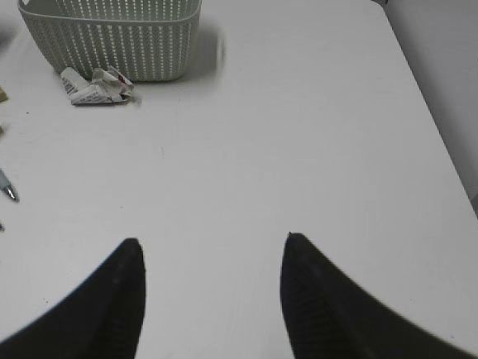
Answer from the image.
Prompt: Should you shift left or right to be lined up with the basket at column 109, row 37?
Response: left

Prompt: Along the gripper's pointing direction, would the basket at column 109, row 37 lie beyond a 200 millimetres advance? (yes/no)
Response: yes

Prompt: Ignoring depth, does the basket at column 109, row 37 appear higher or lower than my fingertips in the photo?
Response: higher

